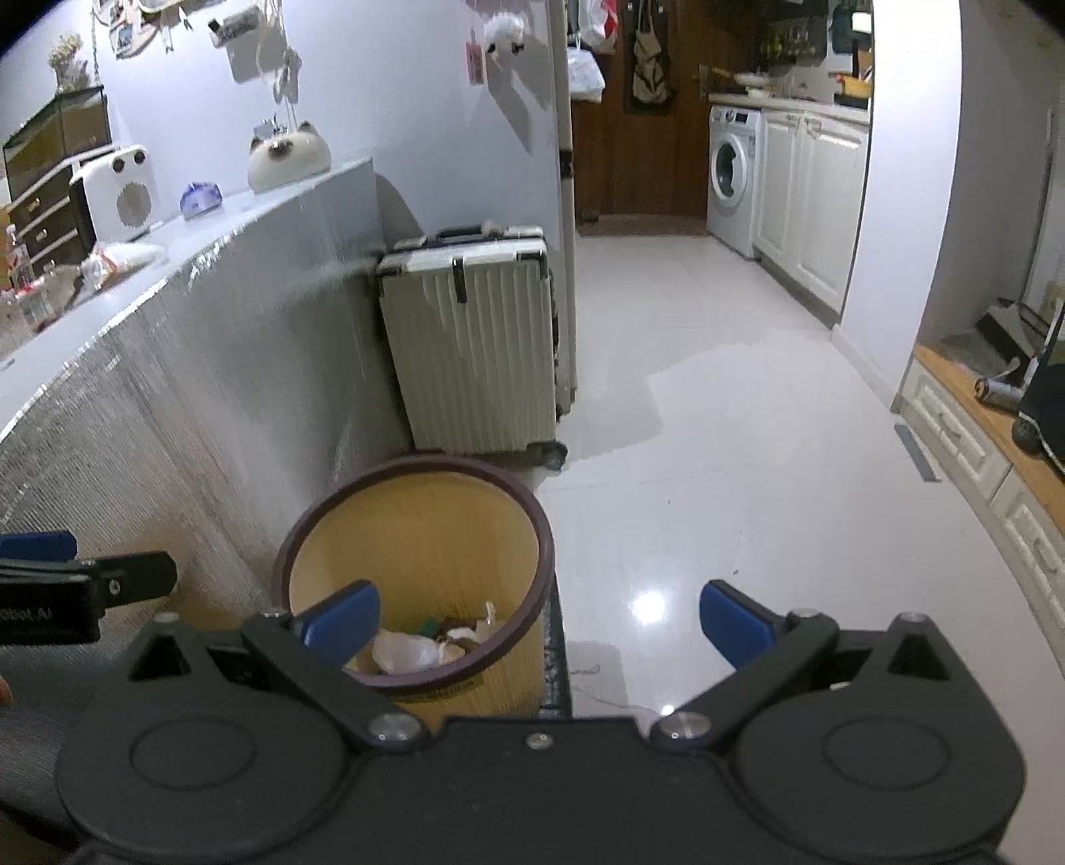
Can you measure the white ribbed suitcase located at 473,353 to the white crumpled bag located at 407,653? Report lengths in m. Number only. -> 0.66
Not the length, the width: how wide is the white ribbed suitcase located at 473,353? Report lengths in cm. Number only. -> 34
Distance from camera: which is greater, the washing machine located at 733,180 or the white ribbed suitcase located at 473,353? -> washing machine
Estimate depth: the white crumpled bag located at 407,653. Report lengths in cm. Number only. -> 50
